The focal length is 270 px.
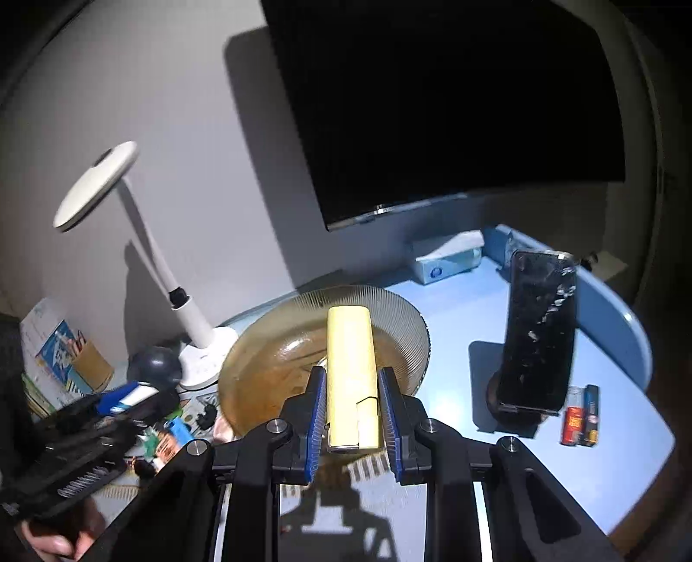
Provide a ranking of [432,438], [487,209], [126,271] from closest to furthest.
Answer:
1. [432,438]
2. [126,271]
3. [487,209]

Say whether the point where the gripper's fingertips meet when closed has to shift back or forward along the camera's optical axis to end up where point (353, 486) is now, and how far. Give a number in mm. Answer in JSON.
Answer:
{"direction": "forward", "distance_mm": 101}

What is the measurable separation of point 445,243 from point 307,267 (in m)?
0.27

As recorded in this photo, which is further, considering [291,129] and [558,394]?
[291,129]

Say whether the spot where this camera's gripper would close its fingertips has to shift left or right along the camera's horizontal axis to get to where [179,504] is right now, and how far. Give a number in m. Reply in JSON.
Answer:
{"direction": "left", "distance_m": 0.043}

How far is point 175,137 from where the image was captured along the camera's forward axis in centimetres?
32.3

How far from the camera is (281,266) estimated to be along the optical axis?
19.84 inches

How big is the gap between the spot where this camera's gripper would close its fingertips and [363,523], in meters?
0.18

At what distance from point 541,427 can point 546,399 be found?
2.43 inches

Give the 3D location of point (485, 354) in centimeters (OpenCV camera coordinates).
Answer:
(18.5, 6.5, 32.5)

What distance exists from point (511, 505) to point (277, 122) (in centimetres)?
50.4

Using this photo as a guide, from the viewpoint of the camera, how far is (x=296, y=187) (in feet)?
1.41

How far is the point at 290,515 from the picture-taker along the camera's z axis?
0.21m

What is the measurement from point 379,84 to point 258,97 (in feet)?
0.67

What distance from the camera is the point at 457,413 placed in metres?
0.27

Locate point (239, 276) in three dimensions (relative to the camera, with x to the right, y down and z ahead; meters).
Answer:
(-0.213, -0.060, 0.493)

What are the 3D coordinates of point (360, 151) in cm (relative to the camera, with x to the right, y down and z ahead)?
(1.6, -21.3, 32.3)

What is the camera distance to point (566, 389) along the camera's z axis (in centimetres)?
18.0

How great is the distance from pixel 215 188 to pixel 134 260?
0.24 m

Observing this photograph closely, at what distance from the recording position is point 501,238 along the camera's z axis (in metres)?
0.44

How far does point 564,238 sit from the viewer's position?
615 millimetres

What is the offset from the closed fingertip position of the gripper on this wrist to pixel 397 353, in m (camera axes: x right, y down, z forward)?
(0.068, 0.029, 0.235)

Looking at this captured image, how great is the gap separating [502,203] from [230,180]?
1.903 ft

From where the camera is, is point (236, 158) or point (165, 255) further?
point (165, 255)

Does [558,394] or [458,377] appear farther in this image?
[458,377]

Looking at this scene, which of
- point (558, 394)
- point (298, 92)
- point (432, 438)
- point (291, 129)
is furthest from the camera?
point (291, 129)

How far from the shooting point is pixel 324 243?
497 millimetres
